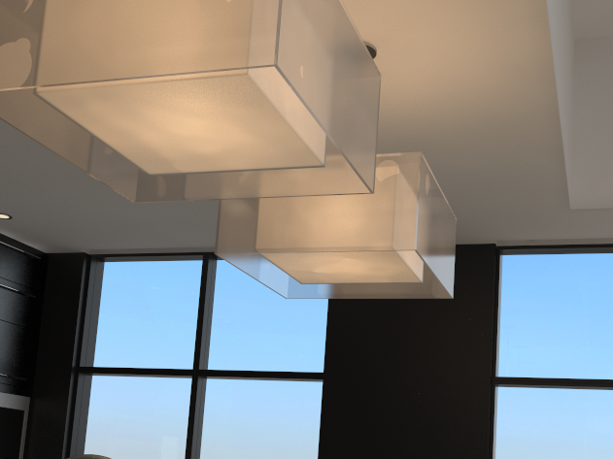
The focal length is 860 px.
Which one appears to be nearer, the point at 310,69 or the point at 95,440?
the point at 310,69

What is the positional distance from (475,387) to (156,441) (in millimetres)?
1863

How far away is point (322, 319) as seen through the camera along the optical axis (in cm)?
473

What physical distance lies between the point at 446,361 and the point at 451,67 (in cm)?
203

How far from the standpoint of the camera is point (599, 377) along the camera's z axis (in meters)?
4.16

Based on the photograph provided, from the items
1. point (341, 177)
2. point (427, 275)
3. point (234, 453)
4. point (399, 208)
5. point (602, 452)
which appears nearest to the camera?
point (341, 177)

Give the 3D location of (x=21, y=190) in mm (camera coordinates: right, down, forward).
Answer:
(-1346, -176, 4183)

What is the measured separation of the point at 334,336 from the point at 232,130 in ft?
10.2

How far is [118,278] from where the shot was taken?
5237 millimetres

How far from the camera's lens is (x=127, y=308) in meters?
5.16

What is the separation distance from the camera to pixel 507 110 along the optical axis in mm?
2940

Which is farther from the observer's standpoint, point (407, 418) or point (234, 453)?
point (234, 453)

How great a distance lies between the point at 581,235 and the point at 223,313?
2021 mm

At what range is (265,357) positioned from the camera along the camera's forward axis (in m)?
4.77

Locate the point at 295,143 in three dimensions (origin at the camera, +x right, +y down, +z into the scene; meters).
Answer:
(-0.02, -0.15, 1.60)

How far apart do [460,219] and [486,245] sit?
0.42 m

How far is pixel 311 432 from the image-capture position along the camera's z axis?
4.56 m

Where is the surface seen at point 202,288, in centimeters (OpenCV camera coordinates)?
(-60, 34, 497)

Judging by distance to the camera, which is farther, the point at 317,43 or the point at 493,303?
the point at 493,303

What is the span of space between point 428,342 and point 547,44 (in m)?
2.18

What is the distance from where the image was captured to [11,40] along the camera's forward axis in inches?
56.2

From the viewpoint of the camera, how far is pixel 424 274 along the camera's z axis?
2646 mm

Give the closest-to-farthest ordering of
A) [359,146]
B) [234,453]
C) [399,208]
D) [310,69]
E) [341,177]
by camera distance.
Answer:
[310,69] < [359,146] < [341,177] < [399,208] < [234,453]
